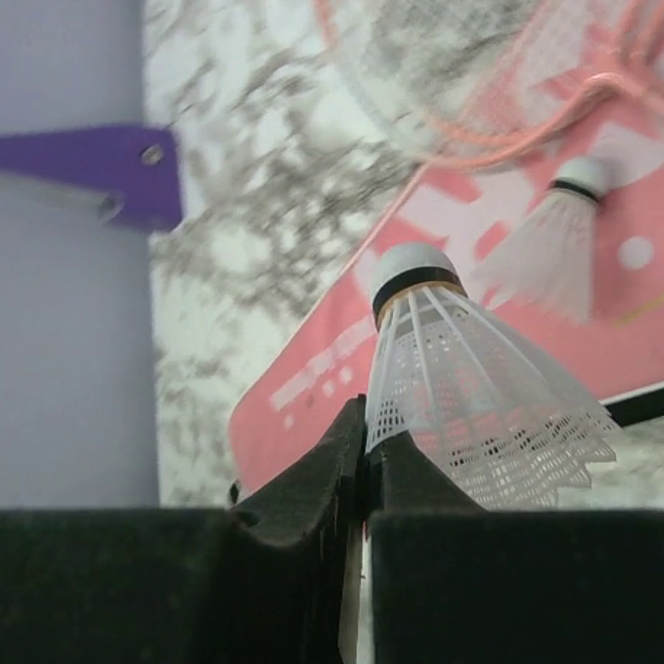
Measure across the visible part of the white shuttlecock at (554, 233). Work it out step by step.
Real size ≈ 7.5 cm
Edges: (530, 300), (584, 156)
Size in the image = √((584 − 530)² + (300 − 156)²) = 154 px
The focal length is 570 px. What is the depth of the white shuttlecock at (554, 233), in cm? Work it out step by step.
Distance from the camera = focal length × real size / size in the image = 570 × 7.5 / 154 = 27.8 cm
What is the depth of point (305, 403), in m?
0.47
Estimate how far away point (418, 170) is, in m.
0.38
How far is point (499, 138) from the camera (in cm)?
31.4
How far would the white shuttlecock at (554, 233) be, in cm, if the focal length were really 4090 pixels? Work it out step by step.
Distance from the camera = focal length × real size / size in the image = 4090 × 7.5 / 154 = 199.2 cm
